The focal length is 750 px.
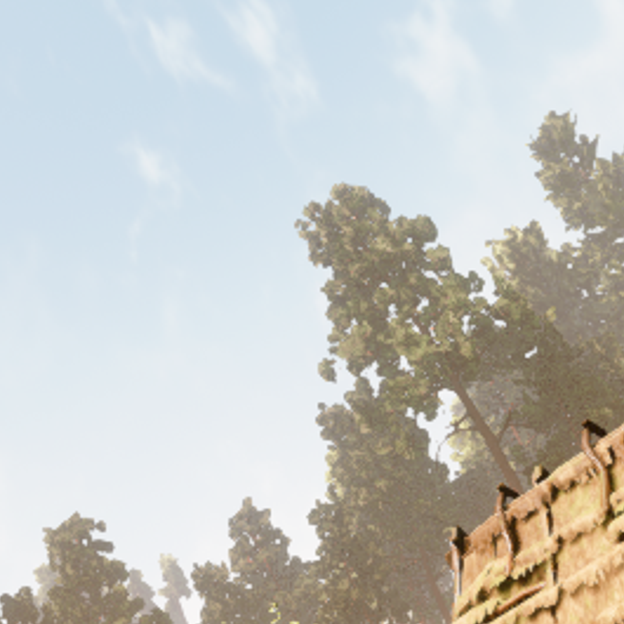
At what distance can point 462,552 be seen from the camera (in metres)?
13.3

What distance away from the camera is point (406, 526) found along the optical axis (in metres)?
71.1

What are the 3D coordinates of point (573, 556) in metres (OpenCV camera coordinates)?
(3.84, 3.66, 10.56)

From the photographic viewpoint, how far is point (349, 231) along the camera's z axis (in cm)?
7359

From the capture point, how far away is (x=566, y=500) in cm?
1161

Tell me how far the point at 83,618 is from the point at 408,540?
102 ft

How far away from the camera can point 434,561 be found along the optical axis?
75554 millimetres

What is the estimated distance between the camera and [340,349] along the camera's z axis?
2685 inches

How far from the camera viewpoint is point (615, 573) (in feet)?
30.8

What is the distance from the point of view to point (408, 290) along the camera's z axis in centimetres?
6886

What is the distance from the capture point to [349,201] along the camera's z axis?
3045 inches

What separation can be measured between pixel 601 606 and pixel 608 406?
54825 mm

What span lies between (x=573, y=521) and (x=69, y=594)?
204 ft

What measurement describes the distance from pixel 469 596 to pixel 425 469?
6745 centimetres

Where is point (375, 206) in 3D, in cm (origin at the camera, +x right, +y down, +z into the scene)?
(668, -1008, 8164)

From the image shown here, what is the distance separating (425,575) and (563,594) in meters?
65.3

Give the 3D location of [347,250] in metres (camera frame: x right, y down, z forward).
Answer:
(3.50, -5.15, 75.91)
